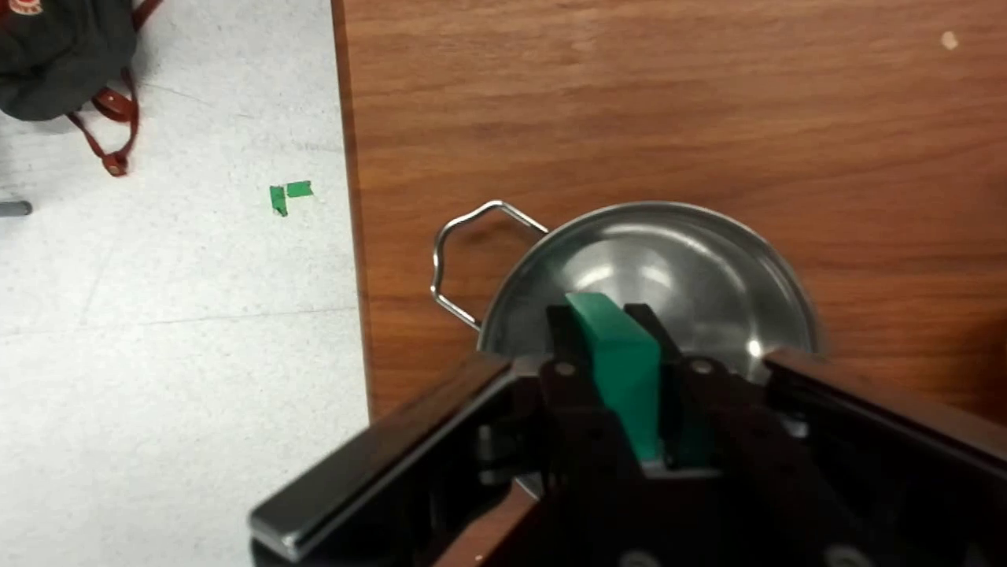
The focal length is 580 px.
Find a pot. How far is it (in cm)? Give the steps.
Pixel: (700, 268)
Edge pixels: (434, 266), (806, 296)
Apparent span = √((806 − 434)² + (296 − 266)²) = 373 px
Real span ≈ 11.6 cm
Distance from the camera = focal length × real span ÷ apparent span = 580 × 11.6 ÷ 373 = 18.0 cm
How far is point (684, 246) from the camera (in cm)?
17.5
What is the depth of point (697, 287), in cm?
17.8
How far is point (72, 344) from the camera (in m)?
1.03
